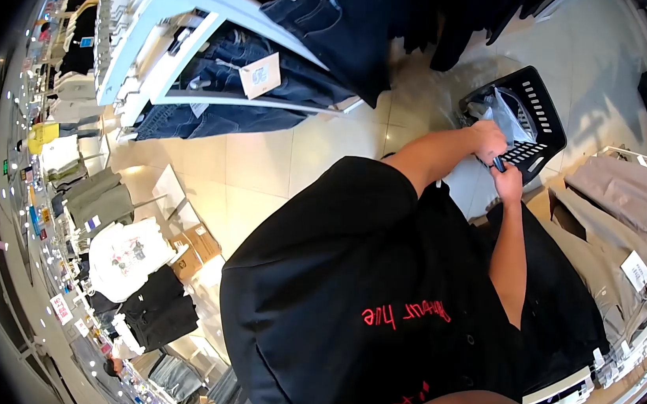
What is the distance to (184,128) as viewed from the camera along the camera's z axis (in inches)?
20.87

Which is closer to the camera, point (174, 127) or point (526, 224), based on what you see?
point (174, 127)

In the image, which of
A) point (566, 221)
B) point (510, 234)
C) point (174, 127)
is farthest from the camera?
point (566, 221)

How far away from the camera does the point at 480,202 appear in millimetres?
1226

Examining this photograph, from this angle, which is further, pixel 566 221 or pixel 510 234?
pixel 566 221

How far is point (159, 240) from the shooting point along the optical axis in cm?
157.7

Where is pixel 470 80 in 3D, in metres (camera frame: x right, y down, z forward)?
(0.855, -0.733, 1.106)

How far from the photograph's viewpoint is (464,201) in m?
1.27

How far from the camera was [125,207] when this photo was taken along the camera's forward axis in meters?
1.42

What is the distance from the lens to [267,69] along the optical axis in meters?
0.48

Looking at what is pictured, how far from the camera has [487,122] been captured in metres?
0.46

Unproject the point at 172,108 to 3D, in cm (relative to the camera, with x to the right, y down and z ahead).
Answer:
(-35.1, -21.4, 44.7)

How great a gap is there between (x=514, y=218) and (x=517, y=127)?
0.61m

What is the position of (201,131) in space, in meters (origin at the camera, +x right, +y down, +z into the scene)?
(-0.334, -0.191, 0.582)

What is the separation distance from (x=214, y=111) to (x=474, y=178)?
55.46 inches

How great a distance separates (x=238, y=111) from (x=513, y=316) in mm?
796

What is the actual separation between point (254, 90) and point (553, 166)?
1.65 meters

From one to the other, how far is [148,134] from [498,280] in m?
0.81

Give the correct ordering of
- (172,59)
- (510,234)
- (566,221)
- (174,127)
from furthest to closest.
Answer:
(566,221) > (174,127) > (510,234) > (172,59)

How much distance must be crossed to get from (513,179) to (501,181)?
0.03 meters

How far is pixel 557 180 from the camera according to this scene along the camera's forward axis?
92.8 centimetres

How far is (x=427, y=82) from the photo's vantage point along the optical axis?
3.756ft
